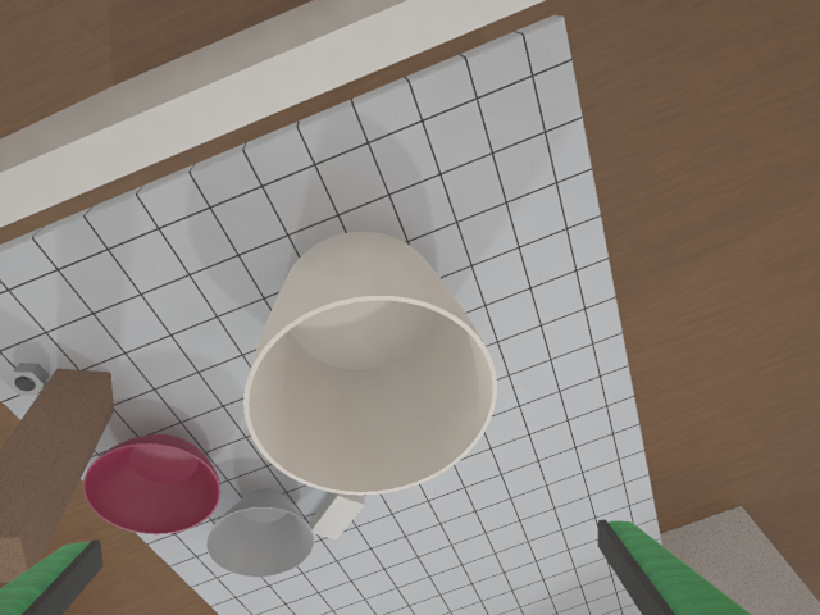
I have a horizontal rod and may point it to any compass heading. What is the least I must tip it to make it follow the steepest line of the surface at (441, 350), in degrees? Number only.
83
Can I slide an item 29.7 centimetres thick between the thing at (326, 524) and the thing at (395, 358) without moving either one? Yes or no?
No
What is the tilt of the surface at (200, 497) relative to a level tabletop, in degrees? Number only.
56
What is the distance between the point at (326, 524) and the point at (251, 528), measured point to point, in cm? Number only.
10.4
